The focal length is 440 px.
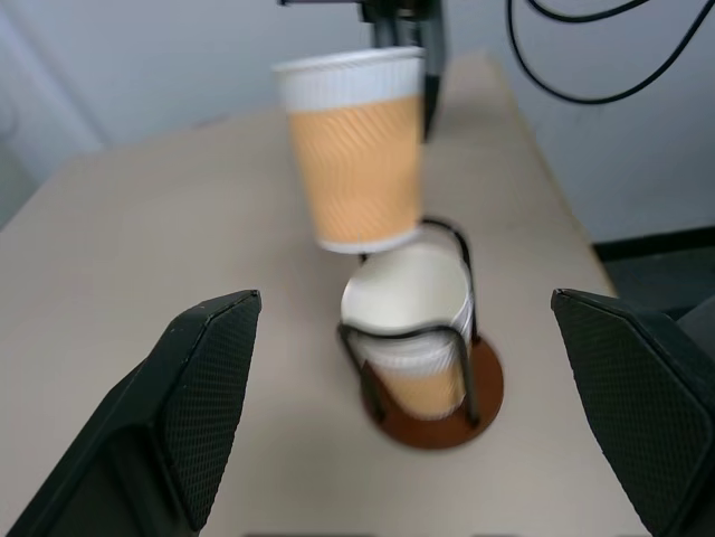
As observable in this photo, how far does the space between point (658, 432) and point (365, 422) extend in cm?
26.1

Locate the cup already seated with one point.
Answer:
(407, 323)

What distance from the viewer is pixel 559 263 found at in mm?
364

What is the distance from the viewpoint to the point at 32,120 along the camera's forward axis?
0.844 metres

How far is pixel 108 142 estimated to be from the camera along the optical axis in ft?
2.885

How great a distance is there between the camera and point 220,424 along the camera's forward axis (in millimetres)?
77

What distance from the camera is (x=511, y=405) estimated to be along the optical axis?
0.293 metres

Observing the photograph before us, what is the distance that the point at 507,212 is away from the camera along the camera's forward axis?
0.421 metres

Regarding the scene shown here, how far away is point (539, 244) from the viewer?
38.4 centimetres

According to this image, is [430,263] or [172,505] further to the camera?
[430,263]

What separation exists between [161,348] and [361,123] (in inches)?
6.11

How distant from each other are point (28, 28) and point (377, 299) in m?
0.880

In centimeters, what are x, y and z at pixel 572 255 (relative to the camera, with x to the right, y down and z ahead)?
(18.0, -1.3, 36.7)

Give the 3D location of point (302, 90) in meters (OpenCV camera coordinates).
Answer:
(-0.025, -0.082, 0.199)

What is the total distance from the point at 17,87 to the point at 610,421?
3.483ft

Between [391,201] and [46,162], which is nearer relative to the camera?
[391,201]

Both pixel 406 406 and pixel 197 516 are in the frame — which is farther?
pixel 406 406

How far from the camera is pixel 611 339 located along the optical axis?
0.260 feet
